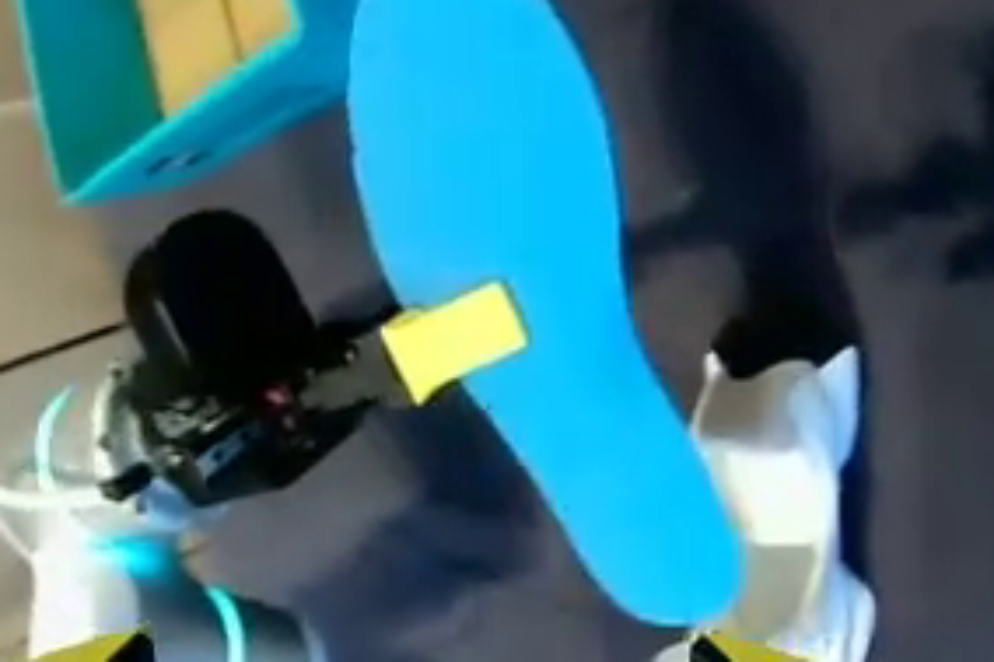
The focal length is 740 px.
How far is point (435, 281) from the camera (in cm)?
24.0
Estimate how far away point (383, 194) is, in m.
0.241
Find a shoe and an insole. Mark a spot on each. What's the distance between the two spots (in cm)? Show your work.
Shoe: pixel (796, 481), depth ≈ 33.1 cm
Insole: pixel (533, 285), depth ≈ 22.2 cm
Difference in the image plane ≈ 17.1 cm
Depth difference = 33.1 - 22.2 = 10.9 cm
Straight-line distance = √(difference in the image plane² + depth difference²) = √(17.1² + 10.9²) = 20.3 cm
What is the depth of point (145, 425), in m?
0.311
